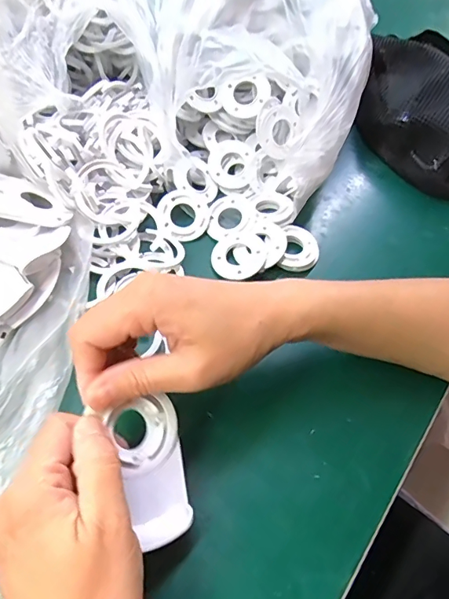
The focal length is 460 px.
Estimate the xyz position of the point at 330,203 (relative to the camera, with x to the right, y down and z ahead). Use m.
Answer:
(0.102, -0.093, 0.440)

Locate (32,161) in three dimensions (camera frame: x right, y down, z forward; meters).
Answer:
(-0.145, -0.104, 0.345)

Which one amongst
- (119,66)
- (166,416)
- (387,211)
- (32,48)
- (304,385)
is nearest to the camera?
(166,416)

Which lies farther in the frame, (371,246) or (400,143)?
(400,143)

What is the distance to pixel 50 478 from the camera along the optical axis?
0.206m

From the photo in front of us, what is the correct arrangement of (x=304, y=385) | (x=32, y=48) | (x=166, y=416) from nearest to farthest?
1. (x=166, y=416)
2. (x=304, y=385)
3. (x=32, y=48)

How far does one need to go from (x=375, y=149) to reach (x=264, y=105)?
0.503 feet

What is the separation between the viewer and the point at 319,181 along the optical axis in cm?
39.9

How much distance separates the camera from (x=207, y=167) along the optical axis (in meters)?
0.419

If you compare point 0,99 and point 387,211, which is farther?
point 387,211

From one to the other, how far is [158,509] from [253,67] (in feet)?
0.984

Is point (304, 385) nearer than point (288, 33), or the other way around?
point (304, 385)

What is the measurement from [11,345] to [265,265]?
19.6 cm

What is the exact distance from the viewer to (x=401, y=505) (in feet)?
1.759

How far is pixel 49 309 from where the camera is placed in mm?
327

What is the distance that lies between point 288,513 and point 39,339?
19.4cm

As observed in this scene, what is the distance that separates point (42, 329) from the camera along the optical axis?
31.4 cm

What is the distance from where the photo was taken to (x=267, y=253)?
1.221 ft

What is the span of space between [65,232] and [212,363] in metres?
0.172

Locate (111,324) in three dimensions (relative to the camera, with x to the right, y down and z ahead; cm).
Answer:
(-5.7, 1.2, 23.0)

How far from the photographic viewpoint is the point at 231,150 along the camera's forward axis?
1.389 feet

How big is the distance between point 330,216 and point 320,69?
0.126 meters

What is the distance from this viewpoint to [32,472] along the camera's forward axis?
0.202 meters
